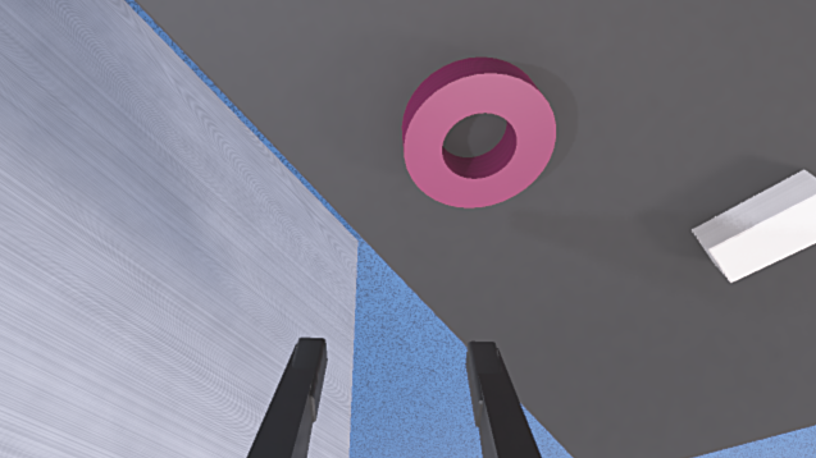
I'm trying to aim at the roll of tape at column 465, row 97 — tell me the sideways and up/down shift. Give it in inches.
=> right 1.0 inches; up 2.1 inches
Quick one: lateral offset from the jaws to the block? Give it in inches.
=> right 7.3 inches
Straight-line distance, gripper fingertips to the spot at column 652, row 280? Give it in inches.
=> around 8.4 inches
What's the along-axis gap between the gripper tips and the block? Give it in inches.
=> around 4.2 inches
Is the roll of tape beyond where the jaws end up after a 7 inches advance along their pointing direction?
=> nope
